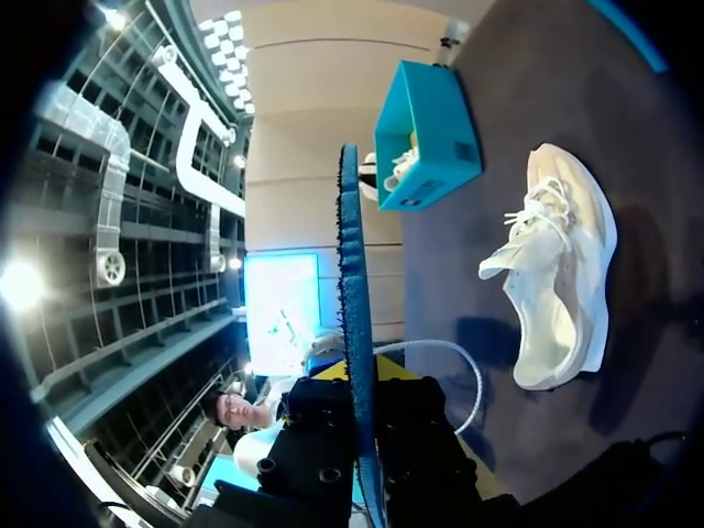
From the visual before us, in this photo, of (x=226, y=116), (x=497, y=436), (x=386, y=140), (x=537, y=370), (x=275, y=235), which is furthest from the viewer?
(x=226, y=116)

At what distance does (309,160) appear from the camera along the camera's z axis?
194.5cm

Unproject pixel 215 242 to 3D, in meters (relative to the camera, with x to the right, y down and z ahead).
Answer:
(-3.871, -0.714, 4.944)

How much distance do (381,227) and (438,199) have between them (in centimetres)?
149.3

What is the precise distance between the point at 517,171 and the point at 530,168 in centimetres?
10.4

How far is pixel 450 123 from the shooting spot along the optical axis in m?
0.377

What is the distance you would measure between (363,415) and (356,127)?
95.61 inches

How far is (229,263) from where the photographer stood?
571.5 cm

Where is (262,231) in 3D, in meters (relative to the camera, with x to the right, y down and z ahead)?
(-0.949, -0.353, 1.922)

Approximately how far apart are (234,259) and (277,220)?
4.796m

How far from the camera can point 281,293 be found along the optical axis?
180.2 cm

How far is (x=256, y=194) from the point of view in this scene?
1892 millimetres

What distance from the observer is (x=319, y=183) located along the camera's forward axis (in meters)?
1.976

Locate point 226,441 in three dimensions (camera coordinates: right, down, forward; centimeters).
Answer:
(-374.0, 452.2, 399.5)

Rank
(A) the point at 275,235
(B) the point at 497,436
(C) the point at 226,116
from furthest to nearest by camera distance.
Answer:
(C) the point at 226,116, (A) the point at 275,235, (B) the point at 497,436

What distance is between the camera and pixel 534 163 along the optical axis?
8.03 inches

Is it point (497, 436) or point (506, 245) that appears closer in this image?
point (506, 245)

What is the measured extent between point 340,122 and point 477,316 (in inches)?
88.26

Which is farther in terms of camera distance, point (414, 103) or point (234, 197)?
point (234, 197)

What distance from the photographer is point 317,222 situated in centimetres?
199.4

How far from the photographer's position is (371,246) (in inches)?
81.75

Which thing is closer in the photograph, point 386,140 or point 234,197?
point 386,140

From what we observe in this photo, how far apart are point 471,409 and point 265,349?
1.748 metres
